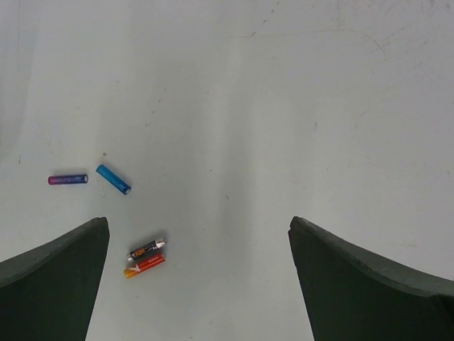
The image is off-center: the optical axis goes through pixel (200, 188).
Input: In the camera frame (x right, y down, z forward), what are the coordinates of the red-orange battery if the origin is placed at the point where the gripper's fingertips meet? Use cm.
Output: -4.2, 5.3, 16.3
